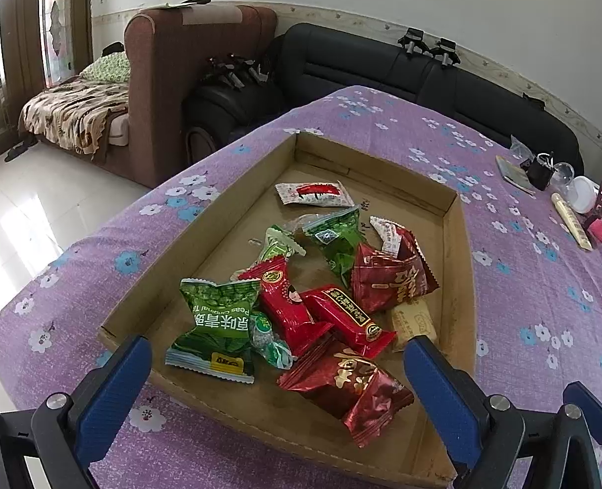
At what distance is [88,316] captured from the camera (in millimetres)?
165

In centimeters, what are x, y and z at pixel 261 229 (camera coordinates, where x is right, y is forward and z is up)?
(-3.5, 26.5, 1.3)

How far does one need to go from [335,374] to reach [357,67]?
160.0 cm

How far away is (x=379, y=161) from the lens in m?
0.33

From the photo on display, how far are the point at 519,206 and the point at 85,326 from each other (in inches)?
23.07

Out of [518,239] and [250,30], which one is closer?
[518,239]

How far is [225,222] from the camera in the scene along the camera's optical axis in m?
0.25

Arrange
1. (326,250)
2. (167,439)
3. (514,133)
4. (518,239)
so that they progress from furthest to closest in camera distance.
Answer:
(514,133), (518,239), (326,250), (167,439)

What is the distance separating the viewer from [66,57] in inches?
73.88

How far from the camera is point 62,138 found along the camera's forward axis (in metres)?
1.40

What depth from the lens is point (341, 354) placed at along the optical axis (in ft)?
0.54

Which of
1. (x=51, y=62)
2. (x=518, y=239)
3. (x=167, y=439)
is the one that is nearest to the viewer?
(x=167, y=439)

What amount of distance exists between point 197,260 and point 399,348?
0.521 ft

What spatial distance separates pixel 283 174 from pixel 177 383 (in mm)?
247

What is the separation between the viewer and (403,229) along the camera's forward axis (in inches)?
10.24

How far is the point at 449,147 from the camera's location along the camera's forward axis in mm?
535

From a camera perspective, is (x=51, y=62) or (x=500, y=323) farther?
(x=51, y=62)

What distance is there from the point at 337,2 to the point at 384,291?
189.4cm

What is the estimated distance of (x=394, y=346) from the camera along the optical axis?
19.5 centimetres

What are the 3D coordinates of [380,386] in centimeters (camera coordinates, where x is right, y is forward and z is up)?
(4.4, 14.7, -7.6)

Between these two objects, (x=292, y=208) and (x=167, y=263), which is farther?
(x=292, y=208)

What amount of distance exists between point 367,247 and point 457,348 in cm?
9.8

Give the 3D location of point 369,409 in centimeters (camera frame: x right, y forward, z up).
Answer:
(3.7, 14.0, -8.6)
